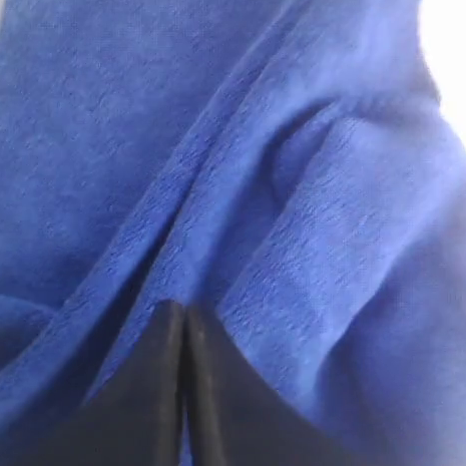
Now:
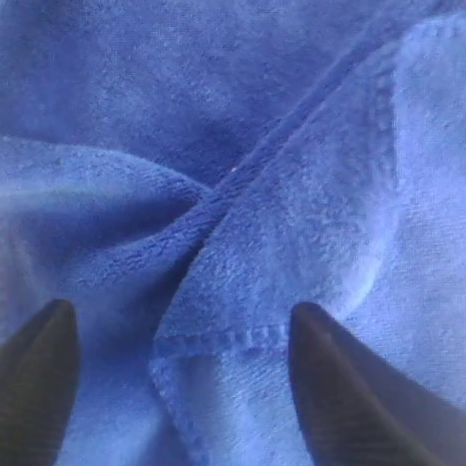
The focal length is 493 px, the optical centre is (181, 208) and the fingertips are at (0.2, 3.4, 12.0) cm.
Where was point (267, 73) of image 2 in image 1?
[112, 205]
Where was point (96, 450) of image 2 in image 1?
out of view
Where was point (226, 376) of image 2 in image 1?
out of view
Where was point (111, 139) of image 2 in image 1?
out of view
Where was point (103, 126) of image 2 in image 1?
out of view
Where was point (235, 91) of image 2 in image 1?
[86, 225]
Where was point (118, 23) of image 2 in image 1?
out of view
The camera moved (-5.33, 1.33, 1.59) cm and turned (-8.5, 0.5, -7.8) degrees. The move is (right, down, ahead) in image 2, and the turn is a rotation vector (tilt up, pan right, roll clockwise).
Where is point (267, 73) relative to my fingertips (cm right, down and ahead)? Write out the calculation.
Same point in image 1: (112, 205)
Lens distortion: small
Corrected for the turn = (112, 205) rotated by (8.5, -0.5, 7.8) degrees = (113, 122)
Shift in x = 113 - 267 = -154 px
Pixels from centre = 113 - 181 = -68 px
Depth = (focal length * move right - pixels from centre * move ahead) / shift = (493 * (-5.33) - (-68) * 1.59) / (-154) = (-2627.69 - (-108.12)) / (-154) = -2519.57 / (-154) = 16.4 cm
Right of the camera = (x - centre x) * depth / focal length = (267 - 181) * 16.4 / 493 = 2.9 cm
Down from the camera = (y - centre y) * depth / focal length = (73 - 208) * 16.4 / 493 = -4.5 cm
From the fingertips = (right, down, depth) - fingertips = (2.9, -4.5, 16.4) - (0.2, 3.4, 12.0) = (2.7, -7.9, 4.4) cm
Between the fingers? no
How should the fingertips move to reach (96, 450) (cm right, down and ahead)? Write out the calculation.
Same point in image 1: out of view, so can't triangulate
Estimated depth ≈ 15.5 cm
Right of the camera = (x - centre x) * depth / focal length = (96 - 181) * 15.5 / 493 = -2.7 cm
Down from the camera = (y - centre y) * depth / focal length = (450 - 208) * 15.5 / 493 = 7.6 cm
From the fingertips = (right, down, depth) - fingertips = (-2.7, 7.6, 15.5) - (0.2, 3.4, 12.0) = (-2.9, 4.2, 3.5) cm
Between the fingers? no
